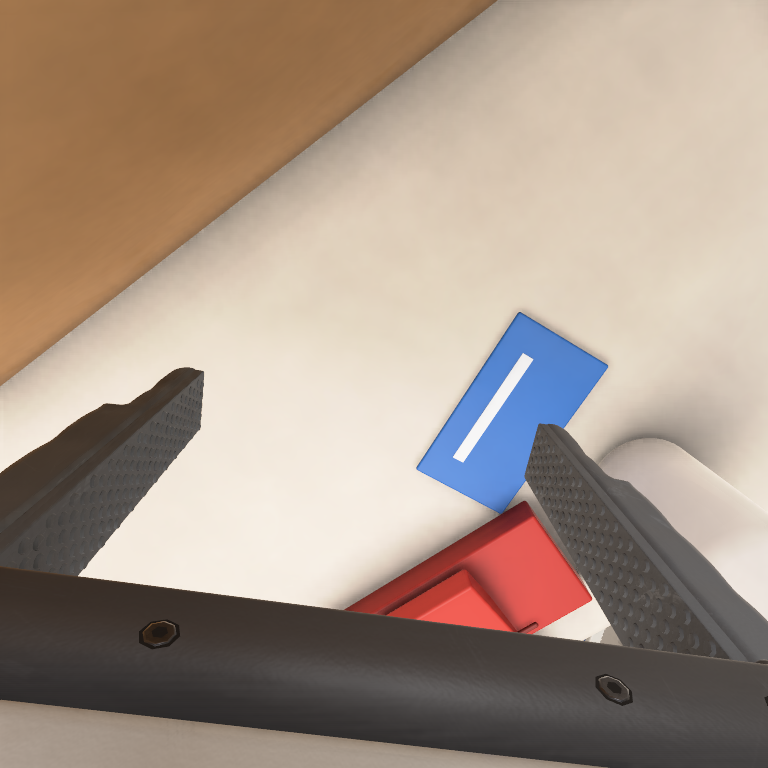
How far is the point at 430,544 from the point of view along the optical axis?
0.368 metres

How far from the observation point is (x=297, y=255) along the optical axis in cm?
30.9

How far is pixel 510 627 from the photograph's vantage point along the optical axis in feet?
1.160

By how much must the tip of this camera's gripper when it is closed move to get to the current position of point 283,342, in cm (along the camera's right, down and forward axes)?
(-5.6, -4.1, 11.6)

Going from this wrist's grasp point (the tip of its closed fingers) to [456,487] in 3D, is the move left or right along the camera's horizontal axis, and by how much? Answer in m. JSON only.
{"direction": "right", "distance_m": 0.053}

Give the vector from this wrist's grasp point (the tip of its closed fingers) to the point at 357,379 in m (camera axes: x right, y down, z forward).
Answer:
(-0.011, -0.019, 0.124)

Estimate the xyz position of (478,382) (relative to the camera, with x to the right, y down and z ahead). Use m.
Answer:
(0.059, -0.001, 0.330)

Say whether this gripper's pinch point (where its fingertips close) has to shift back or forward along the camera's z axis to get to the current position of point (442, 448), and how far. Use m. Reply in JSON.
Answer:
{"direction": "forward", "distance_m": 0.136}

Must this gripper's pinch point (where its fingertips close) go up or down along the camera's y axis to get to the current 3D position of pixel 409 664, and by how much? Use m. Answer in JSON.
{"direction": "down", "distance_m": 0.020}

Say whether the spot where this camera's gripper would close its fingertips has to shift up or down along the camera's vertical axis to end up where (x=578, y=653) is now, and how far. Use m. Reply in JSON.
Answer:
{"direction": "down", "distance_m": 0.022}

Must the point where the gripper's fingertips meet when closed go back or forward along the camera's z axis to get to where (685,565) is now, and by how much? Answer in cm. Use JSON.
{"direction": "back", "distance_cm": 8.5}

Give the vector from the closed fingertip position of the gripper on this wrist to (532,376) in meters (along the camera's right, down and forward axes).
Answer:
(0.097, -0.021, 0.122)

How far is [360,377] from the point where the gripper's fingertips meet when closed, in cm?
12.5

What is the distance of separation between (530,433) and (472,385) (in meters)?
0.051

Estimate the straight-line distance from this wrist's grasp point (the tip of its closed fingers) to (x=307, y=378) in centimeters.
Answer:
13.1

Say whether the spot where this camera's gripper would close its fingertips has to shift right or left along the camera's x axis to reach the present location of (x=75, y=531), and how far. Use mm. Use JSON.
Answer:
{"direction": "left", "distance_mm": 61}

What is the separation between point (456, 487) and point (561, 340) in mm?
116

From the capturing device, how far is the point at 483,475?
13.76 inches

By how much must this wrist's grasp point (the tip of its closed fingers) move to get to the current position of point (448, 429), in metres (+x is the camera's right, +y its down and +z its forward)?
(0.046, 0.013, 0.132)

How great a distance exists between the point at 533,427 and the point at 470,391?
0.158ft
